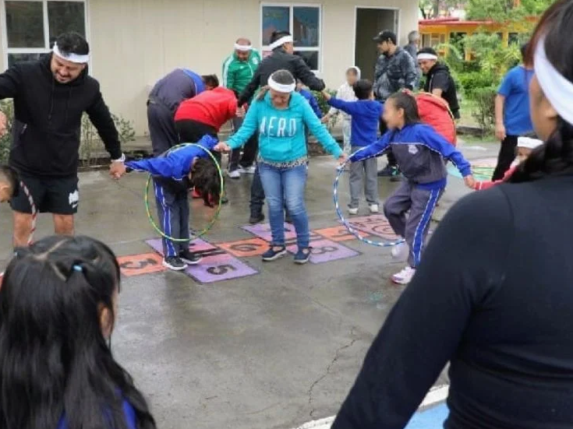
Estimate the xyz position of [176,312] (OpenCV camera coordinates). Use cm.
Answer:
(-79, 70, 523)

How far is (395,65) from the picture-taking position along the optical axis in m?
9.85

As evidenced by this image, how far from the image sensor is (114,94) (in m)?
12.1

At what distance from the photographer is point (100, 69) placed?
1188cm

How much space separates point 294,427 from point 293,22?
36.2ft

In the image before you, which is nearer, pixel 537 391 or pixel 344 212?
pixel 537 391

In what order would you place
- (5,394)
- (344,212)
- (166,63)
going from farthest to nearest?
(166,63) → (344,212) → (5,394)

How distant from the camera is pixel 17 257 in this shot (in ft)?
6.14

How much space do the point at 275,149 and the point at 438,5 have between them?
43.6m

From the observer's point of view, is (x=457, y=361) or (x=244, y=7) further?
(x=244, y=7)

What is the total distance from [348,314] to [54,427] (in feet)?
12.0

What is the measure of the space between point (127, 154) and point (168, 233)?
5.55m

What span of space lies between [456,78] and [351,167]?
39.7 ft

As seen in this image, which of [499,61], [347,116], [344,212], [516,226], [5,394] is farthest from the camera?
[499,61]

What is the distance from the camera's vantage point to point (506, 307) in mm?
1267

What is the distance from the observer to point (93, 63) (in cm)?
1181

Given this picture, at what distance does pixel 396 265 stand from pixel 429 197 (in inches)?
35.0

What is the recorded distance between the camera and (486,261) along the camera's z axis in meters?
1.25

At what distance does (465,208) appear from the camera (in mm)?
1283

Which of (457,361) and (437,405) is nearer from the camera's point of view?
(457,361)

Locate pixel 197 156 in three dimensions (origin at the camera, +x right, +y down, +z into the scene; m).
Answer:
(-0.73, -0.47, 6.00)

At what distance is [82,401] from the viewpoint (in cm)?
178

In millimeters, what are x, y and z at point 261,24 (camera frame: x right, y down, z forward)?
(-453, -3451, 13245)
